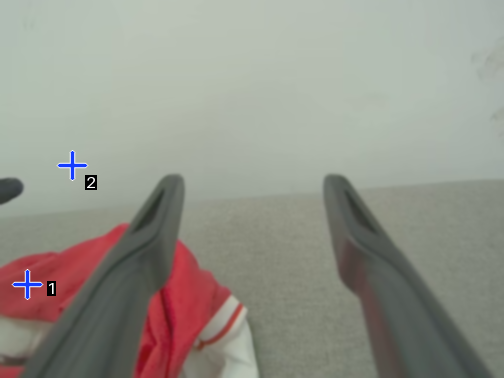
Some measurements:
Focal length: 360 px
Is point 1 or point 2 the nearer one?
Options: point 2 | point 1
point 1
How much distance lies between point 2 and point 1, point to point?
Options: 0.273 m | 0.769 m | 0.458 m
0.458 m
